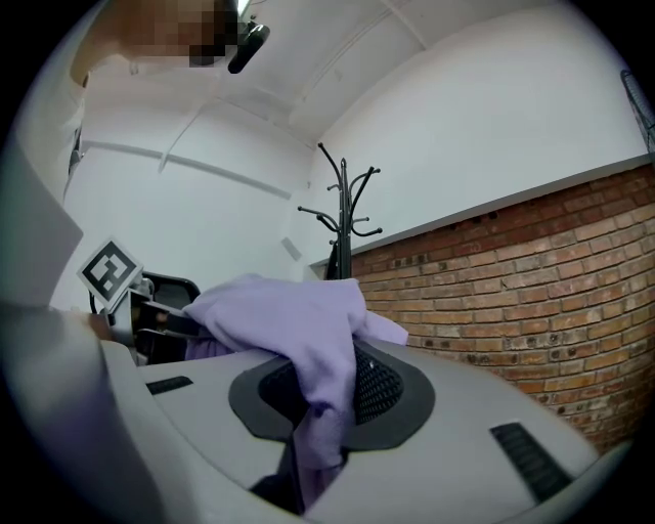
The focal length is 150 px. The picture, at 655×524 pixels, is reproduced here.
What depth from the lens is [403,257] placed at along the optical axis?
31.13 inches

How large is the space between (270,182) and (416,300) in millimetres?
1532

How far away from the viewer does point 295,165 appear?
1.561 metres

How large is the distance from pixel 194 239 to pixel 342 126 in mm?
1733

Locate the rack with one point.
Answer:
(344, 211)

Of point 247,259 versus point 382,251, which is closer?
point 382,251

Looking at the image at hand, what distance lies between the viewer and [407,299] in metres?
0.727

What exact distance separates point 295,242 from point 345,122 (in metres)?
1.360

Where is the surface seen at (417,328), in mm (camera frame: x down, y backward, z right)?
(325, -655, 414)

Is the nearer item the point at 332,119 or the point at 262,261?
the point at 262,261

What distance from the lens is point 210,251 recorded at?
0.991m

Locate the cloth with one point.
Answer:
[297, 339]

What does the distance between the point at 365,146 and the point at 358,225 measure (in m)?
0.638

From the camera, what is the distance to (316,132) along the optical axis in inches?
63.83

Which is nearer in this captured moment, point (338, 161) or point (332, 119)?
point (338, 161)

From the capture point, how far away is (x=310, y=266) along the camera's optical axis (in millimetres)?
1340

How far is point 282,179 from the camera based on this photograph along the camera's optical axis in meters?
1.444

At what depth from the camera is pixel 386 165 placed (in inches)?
31.48

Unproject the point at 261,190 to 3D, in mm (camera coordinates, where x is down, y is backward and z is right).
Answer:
(-662, -1322, -658)
